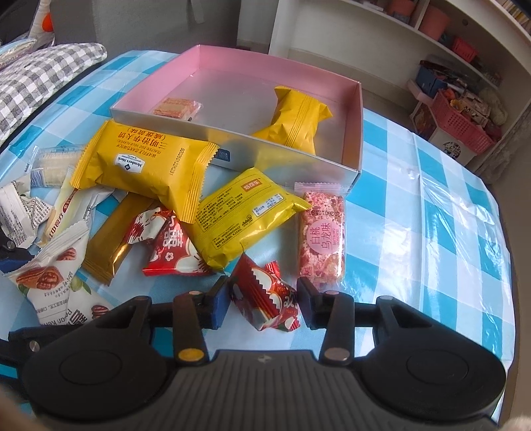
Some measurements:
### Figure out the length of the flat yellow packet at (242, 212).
Approximately 7.5 centimeters.

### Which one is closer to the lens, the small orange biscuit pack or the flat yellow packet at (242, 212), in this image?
It's the flat yellow packet.

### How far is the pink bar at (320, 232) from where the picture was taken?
About 17.5 centimeters from the camera.

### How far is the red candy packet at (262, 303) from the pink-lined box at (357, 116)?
Looks like 23.4 centimeters.

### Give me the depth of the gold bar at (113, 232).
17.0 centimeters or so.

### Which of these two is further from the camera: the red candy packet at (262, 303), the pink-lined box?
The pink-lined box is the farther one.

